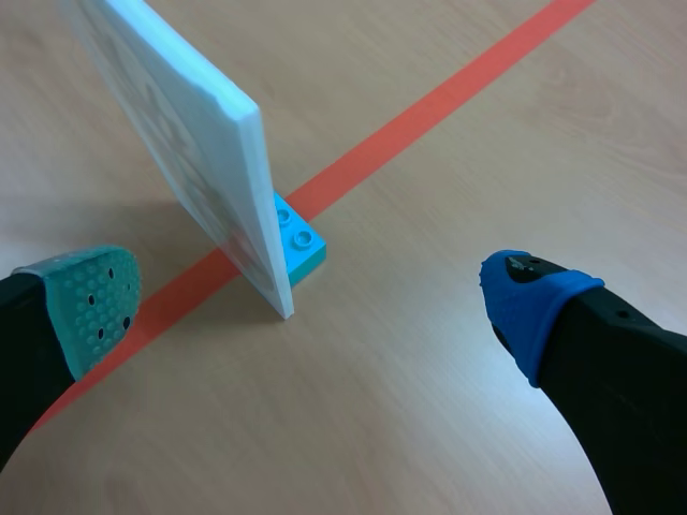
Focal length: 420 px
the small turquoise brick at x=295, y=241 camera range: 203 millimeters
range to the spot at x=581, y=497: 184 millimeters
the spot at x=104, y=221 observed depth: 237 millimeters
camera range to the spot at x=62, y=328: 89 millimeters
